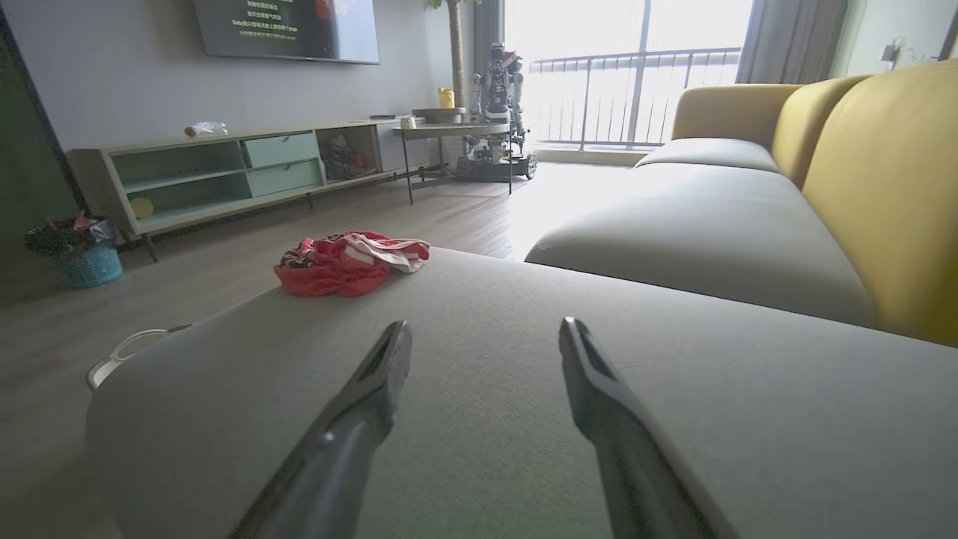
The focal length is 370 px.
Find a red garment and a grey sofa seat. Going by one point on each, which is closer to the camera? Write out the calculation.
Red garment: pixel (337, 264), depth ~ 45.9 cm
Grey sofa seat: pixel (750, 158), depth ~ 144.4 cm
Compare the depths: 45.9 < 144.4
Answer: red garment
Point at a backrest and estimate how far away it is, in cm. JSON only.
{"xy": [879, 192], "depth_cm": 62.2}
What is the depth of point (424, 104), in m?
3.215
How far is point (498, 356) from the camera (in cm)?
33.2
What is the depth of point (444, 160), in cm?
311.0
